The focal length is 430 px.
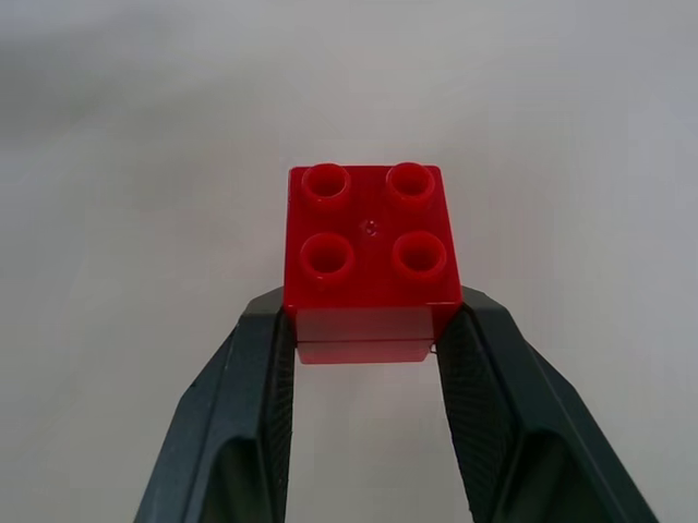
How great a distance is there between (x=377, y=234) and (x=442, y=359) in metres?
0.028

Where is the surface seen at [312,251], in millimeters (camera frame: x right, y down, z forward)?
(-6, -1, 78)

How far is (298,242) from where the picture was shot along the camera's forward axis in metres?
0.082

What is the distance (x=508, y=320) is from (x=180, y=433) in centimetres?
5.4

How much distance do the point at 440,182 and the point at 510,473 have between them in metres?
0.053

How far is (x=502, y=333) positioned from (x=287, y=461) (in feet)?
0.135

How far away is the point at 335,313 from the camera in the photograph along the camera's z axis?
7.8cm

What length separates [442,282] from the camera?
0.078m

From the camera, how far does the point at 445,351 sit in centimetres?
8.4

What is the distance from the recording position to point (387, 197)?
0.085 metres

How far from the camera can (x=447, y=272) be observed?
3.13 inches

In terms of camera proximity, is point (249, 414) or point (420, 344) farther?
point (420, 344)

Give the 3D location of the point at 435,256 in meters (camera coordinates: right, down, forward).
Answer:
(0.017, 0.000, 0.080)

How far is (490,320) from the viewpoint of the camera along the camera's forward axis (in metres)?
0.073

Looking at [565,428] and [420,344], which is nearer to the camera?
[565,428]

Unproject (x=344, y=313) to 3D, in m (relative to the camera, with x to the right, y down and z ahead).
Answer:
(0.000, 0.010, 0.078)

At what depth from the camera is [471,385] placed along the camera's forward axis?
70 millimetres

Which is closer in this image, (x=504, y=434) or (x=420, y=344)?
(x=504, y=434)

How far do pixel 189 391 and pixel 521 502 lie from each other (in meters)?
0.051

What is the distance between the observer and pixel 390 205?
0.281ft

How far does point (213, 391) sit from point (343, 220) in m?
0.039
